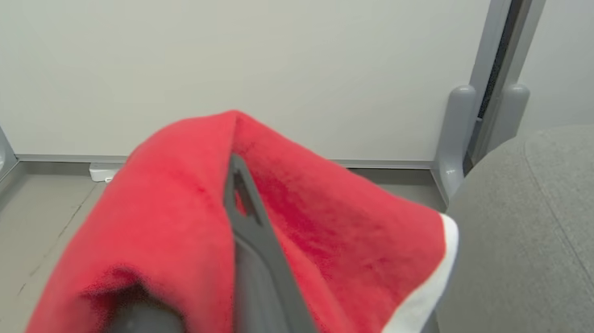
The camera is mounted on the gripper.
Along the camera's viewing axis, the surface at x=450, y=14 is 63cm out.
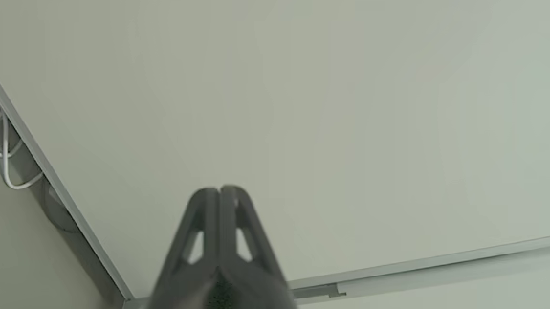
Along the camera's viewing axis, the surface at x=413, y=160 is 78cm out.
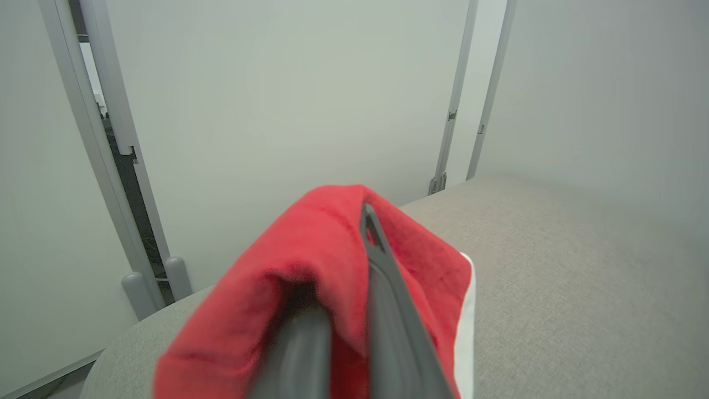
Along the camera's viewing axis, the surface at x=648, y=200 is 65cm out.
